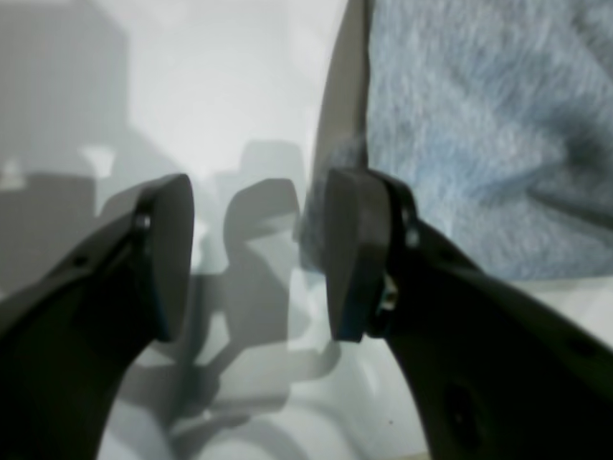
Question: depth from camera for the spot at (x=405, y=419)
A) 7.5 inches B) 3.4 inches
Answer: A)

Question: In this picture, how far from the camera is the spot at (x=207, y=209)?
A) 5.6 inches B) 3.9 inches
Answer: A)

Question: What depth would a depth sensor at the camera report for the spot at (x=230, y=209)?
A) 12.3 inches B) 5.7 inches C) 26.6 inches
Answer: B)

